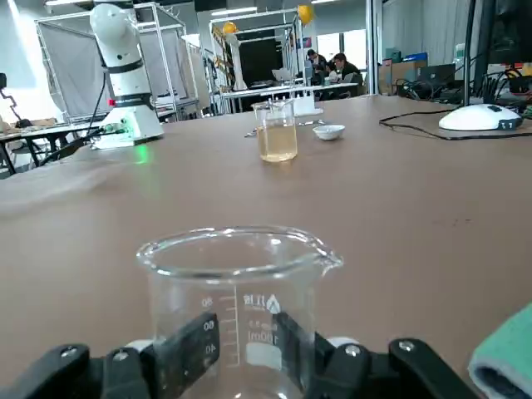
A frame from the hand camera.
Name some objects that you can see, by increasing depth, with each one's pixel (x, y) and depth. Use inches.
- green cloth: [501, 366], 5.2 in
- white computer mouse: [480, 116], 24.0 in
- small white dish: [328, 132], 26.3 in
- black monitor: [504, 36], 45.3 in

